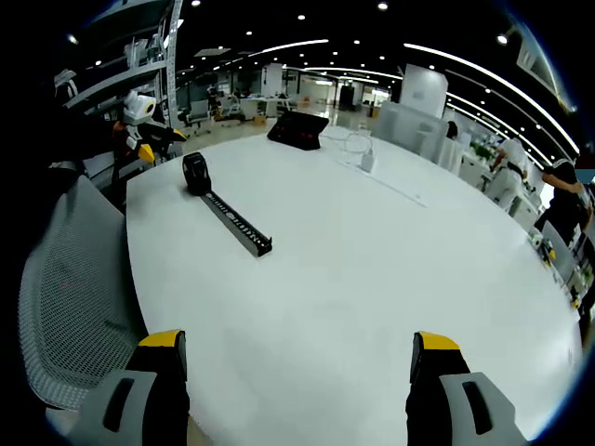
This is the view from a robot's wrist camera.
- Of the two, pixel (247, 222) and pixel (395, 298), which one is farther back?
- pixel (247, 222)
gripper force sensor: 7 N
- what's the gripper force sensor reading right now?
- the gripper force sensor reads 7 N.
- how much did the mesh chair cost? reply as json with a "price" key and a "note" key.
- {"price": null, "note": "can't tell the price from a photo"}
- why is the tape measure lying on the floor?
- it's not on the floor, it's on the table.
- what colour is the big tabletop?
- the tabletop is white.
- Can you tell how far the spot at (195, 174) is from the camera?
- roughly 0.359 meters
